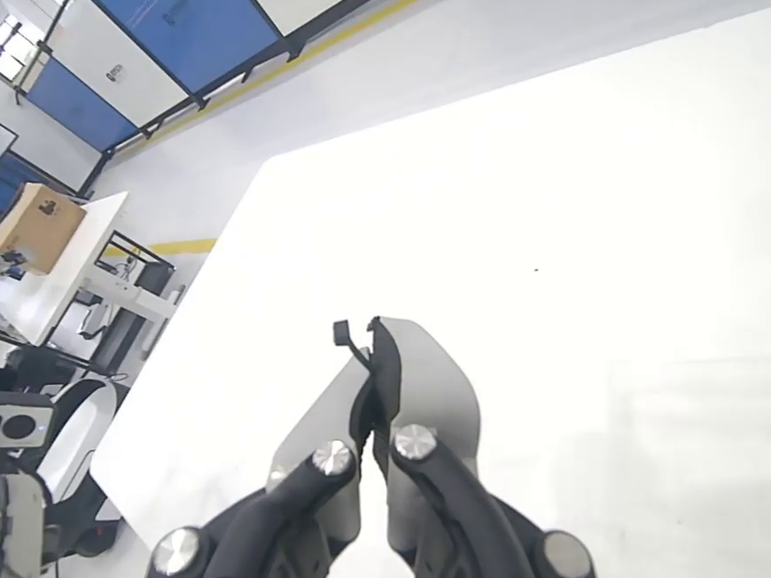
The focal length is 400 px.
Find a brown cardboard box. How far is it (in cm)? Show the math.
Pixel: (42, 219)
Opposite edges: (19, 252), (56, 193)
Span in pixels = √((56 - 19)² + (252 - 193)²) = 70 px
True span ≈ 30.0 cm
Distance = focal length × true span / span in pixels = 400 × 30.0 / 70 = 171.4 cm
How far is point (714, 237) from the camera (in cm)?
25.0
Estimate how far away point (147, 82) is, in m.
3.479
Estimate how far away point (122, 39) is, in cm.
316.5
